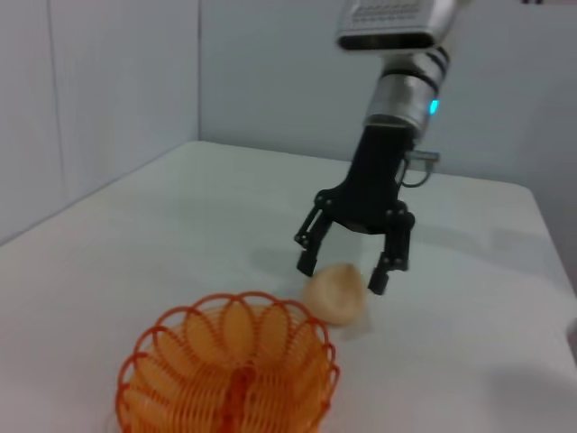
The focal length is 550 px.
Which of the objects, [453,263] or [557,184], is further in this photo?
[557,184]

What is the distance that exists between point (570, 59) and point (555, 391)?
0.547m

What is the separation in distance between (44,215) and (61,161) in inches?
2.50

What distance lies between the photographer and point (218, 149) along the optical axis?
3.075 ft

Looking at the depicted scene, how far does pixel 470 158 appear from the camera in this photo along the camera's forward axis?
880 mm

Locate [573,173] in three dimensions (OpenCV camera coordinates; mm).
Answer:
(448, -70, 853)

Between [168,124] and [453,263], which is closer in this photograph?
[453,263]

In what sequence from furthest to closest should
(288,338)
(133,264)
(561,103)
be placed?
(561,103) → (133,264) → (288,338)

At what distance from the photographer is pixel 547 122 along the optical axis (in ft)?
2.731

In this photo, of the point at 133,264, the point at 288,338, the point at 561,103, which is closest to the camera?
the point at 288,338

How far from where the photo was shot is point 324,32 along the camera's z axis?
86.5 cm

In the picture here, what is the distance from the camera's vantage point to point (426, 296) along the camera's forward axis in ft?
1.793

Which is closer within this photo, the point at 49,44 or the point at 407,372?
the point at 407,372

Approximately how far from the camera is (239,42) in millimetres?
905

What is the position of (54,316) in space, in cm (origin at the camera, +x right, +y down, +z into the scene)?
(-19.4, 8.3, 47.3)

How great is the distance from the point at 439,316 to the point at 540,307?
111 millimetres

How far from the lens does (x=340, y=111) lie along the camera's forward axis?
90.8cm

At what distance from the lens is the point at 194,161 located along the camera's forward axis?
2.848ft

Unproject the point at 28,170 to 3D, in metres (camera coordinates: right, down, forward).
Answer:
(-0.268, -0.052, 0.585)

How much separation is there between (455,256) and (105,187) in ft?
1.480

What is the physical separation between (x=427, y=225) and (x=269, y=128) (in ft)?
1.185

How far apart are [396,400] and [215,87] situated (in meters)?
0.675

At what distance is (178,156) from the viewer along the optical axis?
885mm
